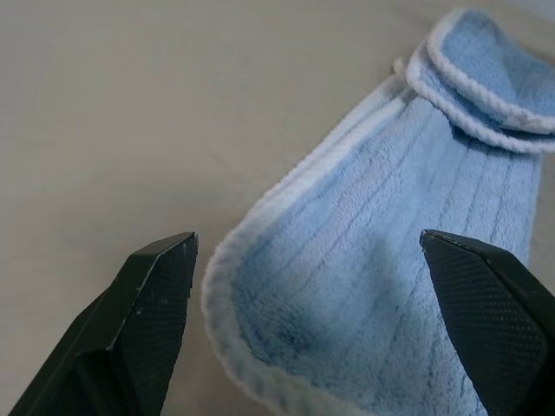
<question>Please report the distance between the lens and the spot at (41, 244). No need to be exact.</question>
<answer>11 cm</answer>
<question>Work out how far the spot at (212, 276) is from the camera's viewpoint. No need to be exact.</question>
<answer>9 cm</answer>
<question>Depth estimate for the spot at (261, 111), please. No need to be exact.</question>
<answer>18 cm</answer>
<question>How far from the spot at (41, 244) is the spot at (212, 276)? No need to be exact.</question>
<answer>6 cm</answer>
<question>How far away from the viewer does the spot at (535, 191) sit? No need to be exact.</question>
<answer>17 cm</answer>
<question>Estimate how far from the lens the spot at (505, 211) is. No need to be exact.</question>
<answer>15 cm</answer>
